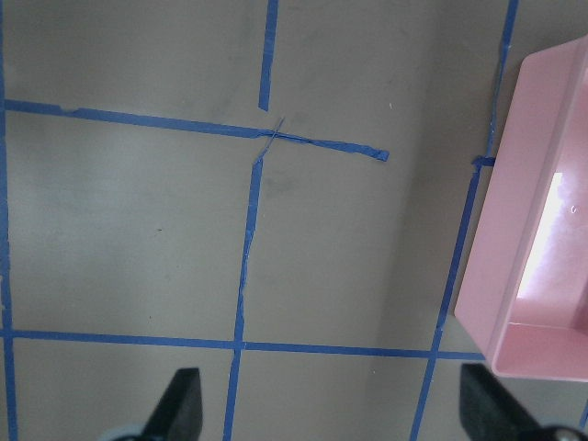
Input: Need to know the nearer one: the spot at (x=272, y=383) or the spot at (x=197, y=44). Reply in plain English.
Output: Looking at the spot at (x=272, y=383) and the spot at (x=197, y=44), what sits nearer the lens is the spot at (x=197, y=44).
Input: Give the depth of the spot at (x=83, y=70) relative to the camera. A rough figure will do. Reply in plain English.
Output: The camera sees the spot at (x=83, y=70) at a depth of 39 cm.
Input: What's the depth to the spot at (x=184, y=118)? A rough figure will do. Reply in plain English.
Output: The distance from the camera to the spot at (x=184, y=118) is 41 cm.
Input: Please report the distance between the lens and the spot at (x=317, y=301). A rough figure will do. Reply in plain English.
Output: Relative to the camera, the spot at (x=317, y=301) sits at a depth of 48 cm.
